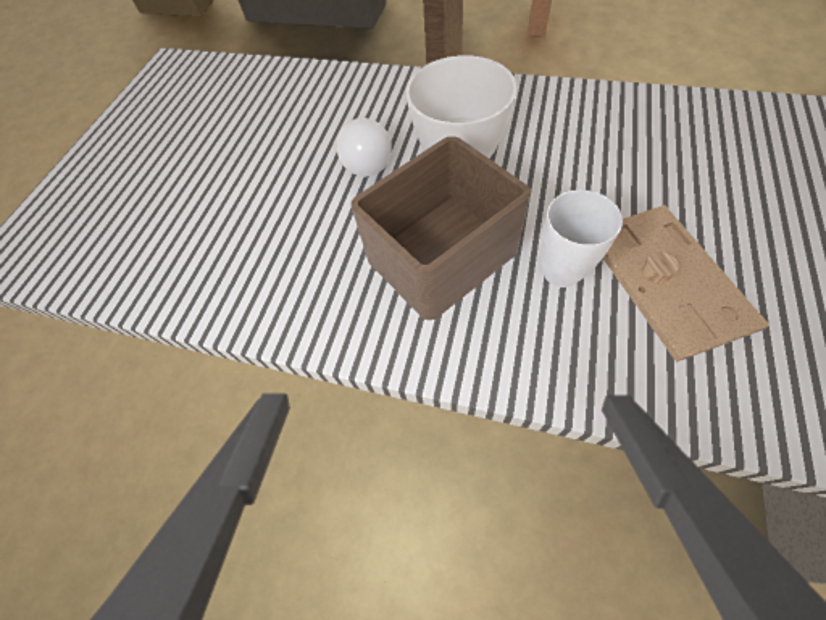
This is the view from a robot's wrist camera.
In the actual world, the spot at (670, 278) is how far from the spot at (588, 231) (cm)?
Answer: 9.3 cm.
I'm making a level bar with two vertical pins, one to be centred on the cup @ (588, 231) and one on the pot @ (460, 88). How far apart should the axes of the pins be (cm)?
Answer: 23.3 cm.
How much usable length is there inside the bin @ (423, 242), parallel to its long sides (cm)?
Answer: 12.3 cm.
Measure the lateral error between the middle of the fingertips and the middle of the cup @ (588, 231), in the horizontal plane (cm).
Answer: 24.4 cm.
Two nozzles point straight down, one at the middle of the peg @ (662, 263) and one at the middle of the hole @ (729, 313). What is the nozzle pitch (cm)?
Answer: 7.3 cm.
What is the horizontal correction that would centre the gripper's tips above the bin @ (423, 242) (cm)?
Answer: 23.8 cm.
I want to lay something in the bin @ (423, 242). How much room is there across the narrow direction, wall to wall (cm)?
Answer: 10.1 cm.
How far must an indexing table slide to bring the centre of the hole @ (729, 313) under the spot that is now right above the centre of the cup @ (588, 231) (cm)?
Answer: 15.6 cm.
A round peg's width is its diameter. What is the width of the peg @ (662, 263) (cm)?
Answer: 2.8 cm.
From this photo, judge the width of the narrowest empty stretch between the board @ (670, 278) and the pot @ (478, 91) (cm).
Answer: 15.5 cm.
